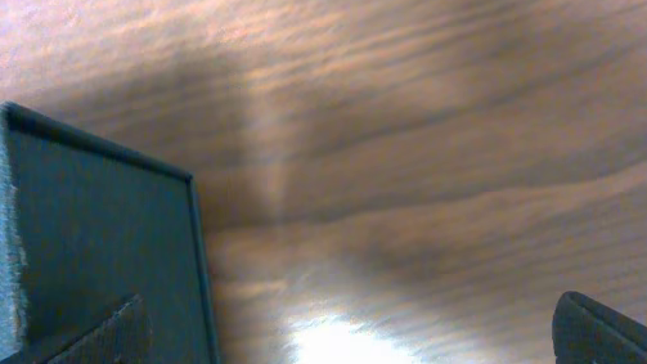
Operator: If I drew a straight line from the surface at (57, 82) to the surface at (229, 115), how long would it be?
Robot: 9 cm or so.
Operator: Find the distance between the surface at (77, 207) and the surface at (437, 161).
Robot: Approximately 11 cm.
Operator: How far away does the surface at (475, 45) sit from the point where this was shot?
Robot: The surface at (475, 45) sits about 16 cm away.
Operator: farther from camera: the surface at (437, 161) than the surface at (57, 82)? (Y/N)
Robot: N
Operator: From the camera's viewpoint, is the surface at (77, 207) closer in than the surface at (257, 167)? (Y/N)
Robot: Y
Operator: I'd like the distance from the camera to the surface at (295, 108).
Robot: The surface at (295, 108) sits about 17 cm away.
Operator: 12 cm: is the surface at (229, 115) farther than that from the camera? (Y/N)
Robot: Y
